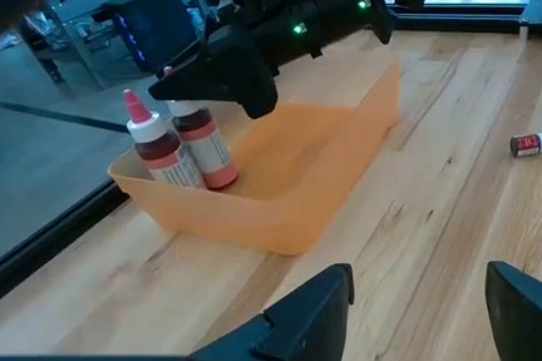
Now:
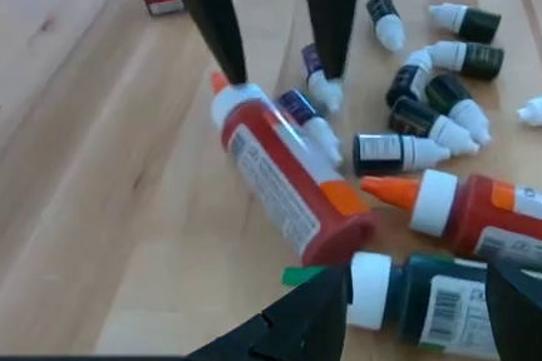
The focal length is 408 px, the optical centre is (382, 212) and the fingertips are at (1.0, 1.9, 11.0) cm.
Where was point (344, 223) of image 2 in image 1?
out of view
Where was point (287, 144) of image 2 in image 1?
out of view
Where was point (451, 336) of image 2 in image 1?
out of view
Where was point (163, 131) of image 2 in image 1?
[534, 239]
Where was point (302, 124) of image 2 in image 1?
out of view
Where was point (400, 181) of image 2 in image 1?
out of view
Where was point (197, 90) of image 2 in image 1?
out of view
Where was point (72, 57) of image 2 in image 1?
[468, 181]
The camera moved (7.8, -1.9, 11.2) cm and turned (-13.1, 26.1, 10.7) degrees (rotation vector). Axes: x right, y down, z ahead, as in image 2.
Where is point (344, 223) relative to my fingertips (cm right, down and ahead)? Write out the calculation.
In image 1: out of view, so can't triangulate
Depth by eye ≈ 15.0 cm
Right of the camera = (x − centre x) × depth ÷ focal length = (344 − 382) × 15.0 ÷ 408 = -1.4 cm
Down from the camera = (y − centre y) × depth ÷ focal length = (223 − 212) × 15.0 ÷ 408 = 0.4 cm
Offset = (right, down, depth) − fingertips = (-1.4, 0.4, 15.0) − (1.0, 1.9, 11.0) = (-2.4, -1.5, 4.0) cm
Would the fingertips close on that exact spot? no
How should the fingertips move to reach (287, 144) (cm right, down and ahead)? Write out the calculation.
In image 1: out of view, so can't triangulate
Depth by eye ≈ 16.6 cm
Right of the camera = (x − centre x) × depth ÷ focal length = (287 − 382) × 16.6 ÷ 408 = -3.9 cm
Down from the camera = (y − centre y) × depth ÷ focal length = (144 − 212) × 16.6 ÷ 408 = -2.8 cm
Offset = (right, down, depth) − fingertips = (-3.9, -2.8, 16.6) − (1.0, 1.9, 11.0) = (-4.9, -4.7, 5.6) cm
Would the fingertips close on that exact spot? no
